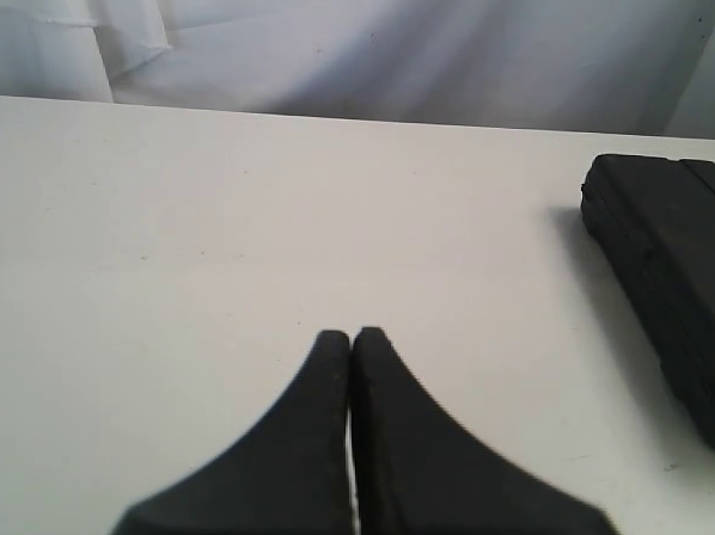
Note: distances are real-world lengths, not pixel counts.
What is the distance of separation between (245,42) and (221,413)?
617 mm

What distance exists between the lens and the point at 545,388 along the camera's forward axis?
36.3 centimetres

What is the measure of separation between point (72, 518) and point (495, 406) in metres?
0.226

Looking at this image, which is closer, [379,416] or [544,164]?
[379,416]

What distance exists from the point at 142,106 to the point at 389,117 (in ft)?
1.188

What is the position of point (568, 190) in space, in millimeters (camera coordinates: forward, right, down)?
(567, 202, -74)

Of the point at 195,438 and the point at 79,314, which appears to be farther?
the point at 79,314

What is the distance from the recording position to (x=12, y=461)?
0.989 feet

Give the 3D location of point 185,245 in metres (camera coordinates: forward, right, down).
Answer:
(0.459, -0.134, -0.017)

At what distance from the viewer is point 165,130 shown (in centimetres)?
62.9

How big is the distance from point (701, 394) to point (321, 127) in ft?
1.511

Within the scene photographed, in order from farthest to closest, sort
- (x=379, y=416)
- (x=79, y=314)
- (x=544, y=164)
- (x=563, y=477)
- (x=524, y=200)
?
(x=544, y=164), (x=524, y=200), (x=79, y=314), (x=563, y=477), (x=379, y=416)

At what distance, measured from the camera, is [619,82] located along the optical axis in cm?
85.9

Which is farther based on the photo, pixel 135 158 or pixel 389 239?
pixel 135 158

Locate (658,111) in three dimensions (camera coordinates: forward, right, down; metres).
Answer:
(0.887, 0.449, -0.234)

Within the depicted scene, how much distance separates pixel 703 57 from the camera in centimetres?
82.4

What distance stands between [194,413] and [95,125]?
1.391 ft

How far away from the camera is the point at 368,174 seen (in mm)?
571

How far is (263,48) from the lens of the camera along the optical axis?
2.646ft

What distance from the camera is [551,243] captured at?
19.28 inches

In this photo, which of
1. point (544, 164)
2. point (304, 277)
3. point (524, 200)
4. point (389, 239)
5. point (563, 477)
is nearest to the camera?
point (563, 477)

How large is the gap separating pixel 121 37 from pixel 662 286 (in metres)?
0.726

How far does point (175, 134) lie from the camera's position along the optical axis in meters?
0.621
